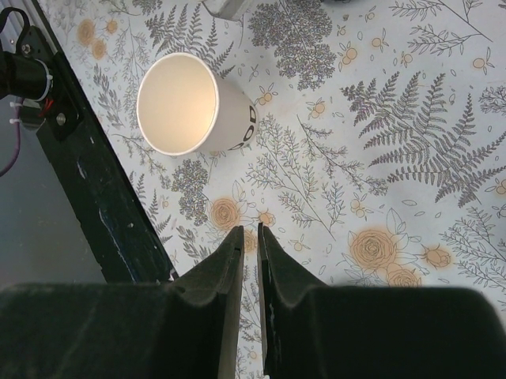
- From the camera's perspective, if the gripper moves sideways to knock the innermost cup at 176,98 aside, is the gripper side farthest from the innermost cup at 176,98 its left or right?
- Right
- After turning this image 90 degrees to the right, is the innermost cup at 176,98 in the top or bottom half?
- Top
